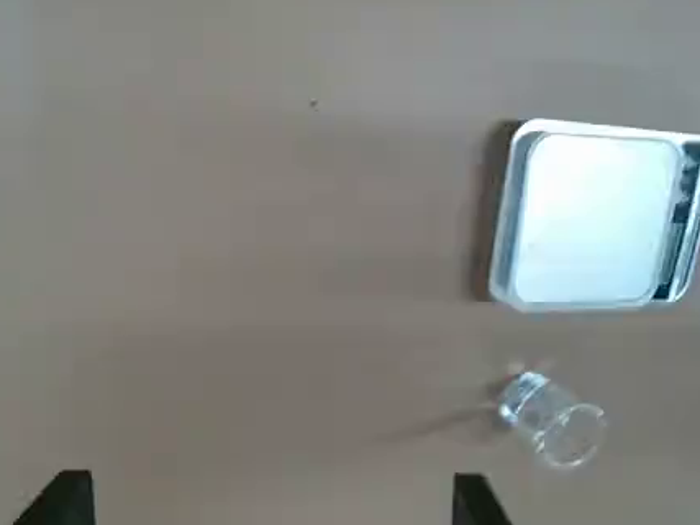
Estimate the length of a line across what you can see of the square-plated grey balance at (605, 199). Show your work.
Actual size ≈ 14.9 cm
Edges: (595, 309), (613, 126)
Apparent size = √((613 − 595)² + (309 − 126)²) = 184 px
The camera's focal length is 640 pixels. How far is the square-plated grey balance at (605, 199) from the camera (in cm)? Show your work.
Distance = focal length × actual size / apparent size = 640 × 14.9 / 184 = 51.8 cm
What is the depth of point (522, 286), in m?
0.504
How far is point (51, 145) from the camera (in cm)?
42.3
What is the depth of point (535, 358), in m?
0.570
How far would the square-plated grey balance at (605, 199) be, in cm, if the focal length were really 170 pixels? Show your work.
Distance = focal length × actual size / apparent size = 170 × 14.9 / 184 = 13.8 cm
